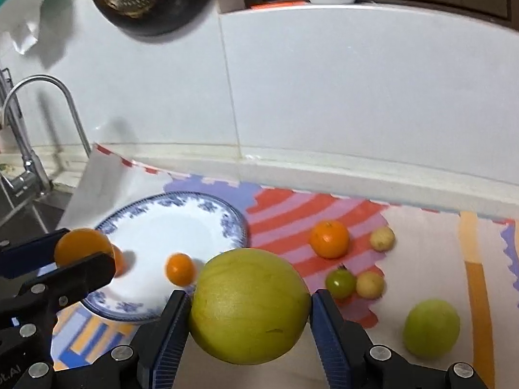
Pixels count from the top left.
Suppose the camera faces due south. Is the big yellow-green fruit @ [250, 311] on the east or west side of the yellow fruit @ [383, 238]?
east
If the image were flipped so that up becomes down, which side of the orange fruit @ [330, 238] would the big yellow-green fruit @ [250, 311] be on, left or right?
left
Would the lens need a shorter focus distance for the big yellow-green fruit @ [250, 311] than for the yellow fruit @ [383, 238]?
yes
